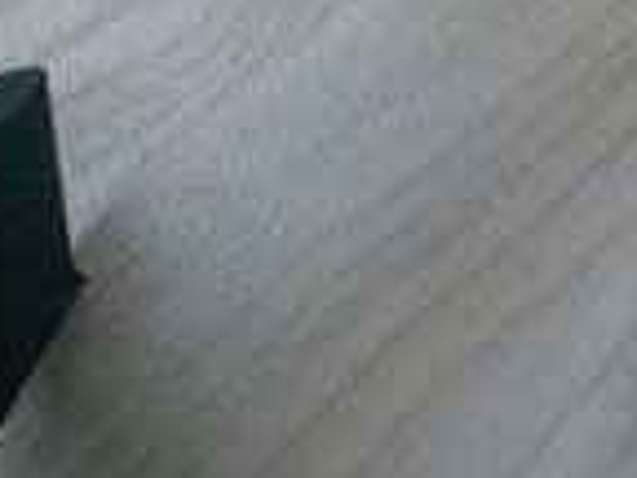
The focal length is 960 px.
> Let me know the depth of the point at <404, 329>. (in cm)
10 centimetres
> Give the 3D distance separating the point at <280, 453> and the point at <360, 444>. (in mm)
8 millimetres
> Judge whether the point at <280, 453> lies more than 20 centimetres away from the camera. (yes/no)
No
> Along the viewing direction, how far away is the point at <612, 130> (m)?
0.11 metres
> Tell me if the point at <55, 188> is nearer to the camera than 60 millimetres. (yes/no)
No
